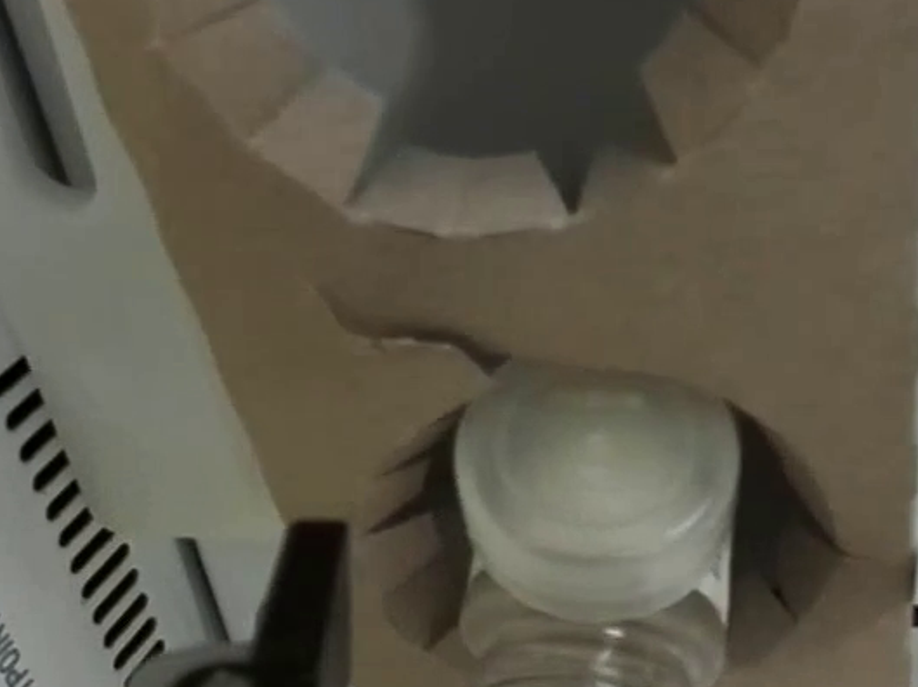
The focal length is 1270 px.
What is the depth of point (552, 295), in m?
0.182
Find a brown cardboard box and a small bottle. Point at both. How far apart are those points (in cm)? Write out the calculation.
Brown cardboard box: pixel (387, 264), depth ≈ 18.1 cm
Small bottle: pixel (596, 451), depth ≈ 19.9 cm
Offset in the image plane ≈ 4.1 cm
Depth offset = 19.9 - 18.1 = 1.8 cm
Total distance = √(offset in the image plane² + depth offset²) = √(4.1² + 1.8²) = 4.5 cm
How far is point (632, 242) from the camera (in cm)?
17.4
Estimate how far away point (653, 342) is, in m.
0.186
